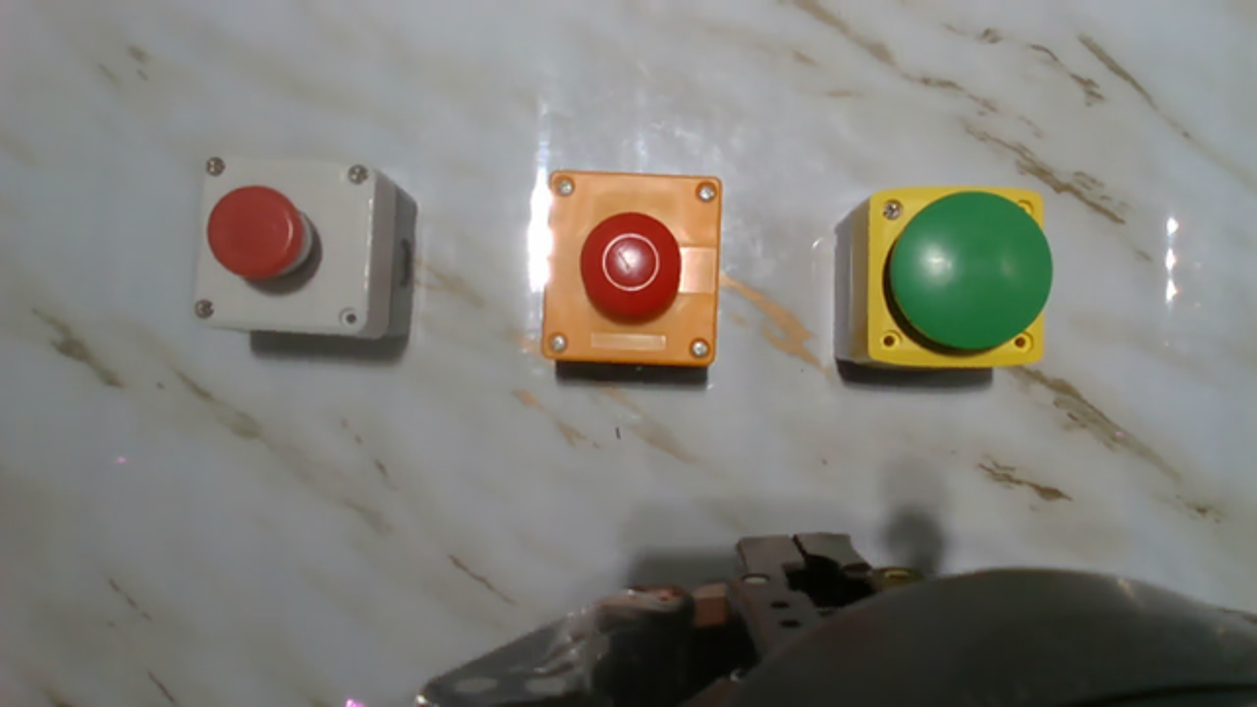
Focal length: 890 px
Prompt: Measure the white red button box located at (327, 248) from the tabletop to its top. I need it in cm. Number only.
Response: 9.6

